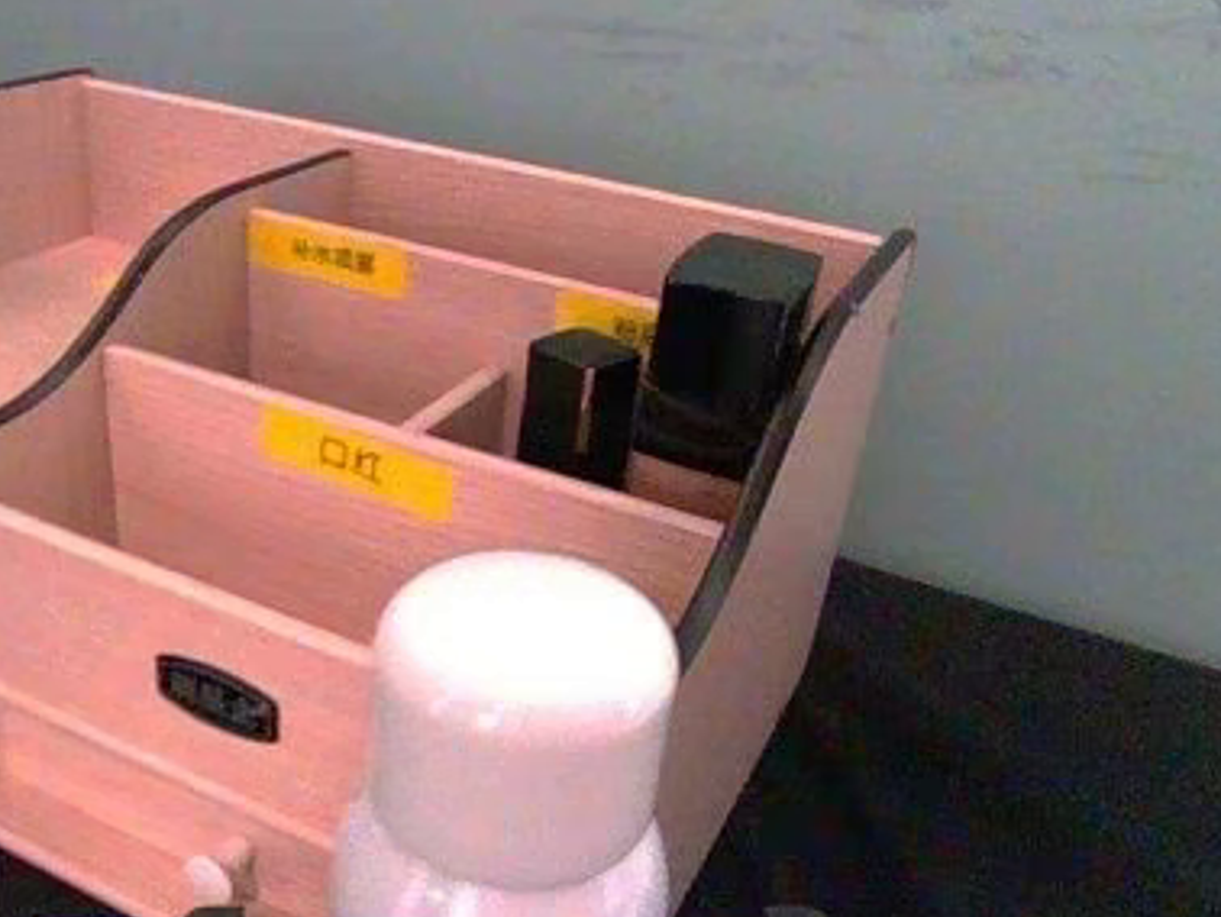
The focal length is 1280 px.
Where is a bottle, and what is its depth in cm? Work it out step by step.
Location: (499, 883)
Endpoints: (333, 886), (665, 900)
Span in pixels = √((665 - 333)² + (900 - 886)²) = 332 px
True span ≈ 4.1 cm
Distance = focal length · true span / span in pixels = 1280 · 4.1 / 332 = 15.8 cm
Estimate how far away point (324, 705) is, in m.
0.241
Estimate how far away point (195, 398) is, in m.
0.301
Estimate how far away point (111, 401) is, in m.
0.316
